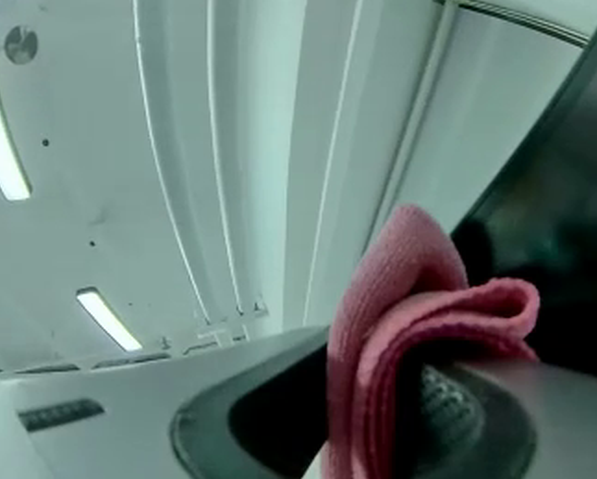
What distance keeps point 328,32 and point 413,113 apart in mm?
350

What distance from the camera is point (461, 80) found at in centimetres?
55.9

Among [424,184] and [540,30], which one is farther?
[424,184]

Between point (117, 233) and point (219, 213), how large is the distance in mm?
1707

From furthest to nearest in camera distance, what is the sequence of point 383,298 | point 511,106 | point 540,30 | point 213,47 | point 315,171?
point 315,171
point 213,47
point 511,106
point 540,30
point 383,298

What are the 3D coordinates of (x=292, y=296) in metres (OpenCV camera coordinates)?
(-0.037, 0.347, 1.723)

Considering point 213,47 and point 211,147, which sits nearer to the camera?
point 213,47

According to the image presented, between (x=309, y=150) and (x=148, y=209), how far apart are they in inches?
69.33

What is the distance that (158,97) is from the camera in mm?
677

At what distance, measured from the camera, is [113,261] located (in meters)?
2.49

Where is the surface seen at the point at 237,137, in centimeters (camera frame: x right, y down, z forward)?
(-19.8, -31.2, 84.8)

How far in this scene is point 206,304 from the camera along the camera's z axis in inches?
58.33

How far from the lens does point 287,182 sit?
1051 mm

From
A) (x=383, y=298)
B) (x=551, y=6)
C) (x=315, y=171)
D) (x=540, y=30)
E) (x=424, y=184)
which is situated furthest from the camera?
(x=315, y=171)

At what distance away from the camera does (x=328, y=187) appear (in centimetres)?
97.8

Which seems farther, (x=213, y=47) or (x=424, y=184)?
(x=424, y=184)

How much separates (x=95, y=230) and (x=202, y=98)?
6.612 feet

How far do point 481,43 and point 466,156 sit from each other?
0.29 meters

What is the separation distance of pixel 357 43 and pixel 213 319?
152.7cm

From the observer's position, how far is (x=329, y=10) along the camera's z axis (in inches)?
24.20

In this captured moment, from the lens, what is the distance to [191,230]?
1076mm

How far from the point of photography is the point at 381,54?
58.4 cm

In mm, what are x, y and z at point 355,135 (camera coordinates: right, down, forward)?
(160, -298, 759)
